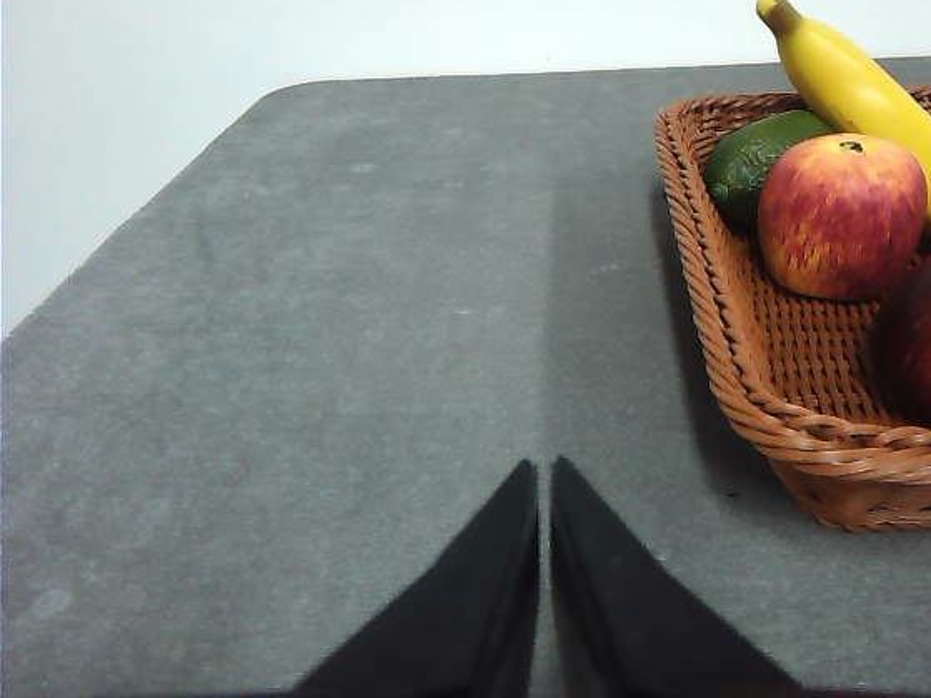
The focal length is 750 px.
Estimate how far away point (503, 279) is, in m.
0.398
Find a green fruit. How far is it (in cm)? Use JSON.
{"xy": [745, 155], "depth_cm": 38.0}
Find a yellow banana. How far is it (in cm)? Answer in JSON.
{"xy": [835, 74], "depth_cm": 38.5}
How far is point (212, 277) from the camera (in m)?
0.412
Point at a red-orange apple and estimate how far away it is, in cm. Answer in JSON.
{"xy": [845, 197], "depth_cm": 31.1}
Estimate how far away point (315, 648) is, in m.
0.225
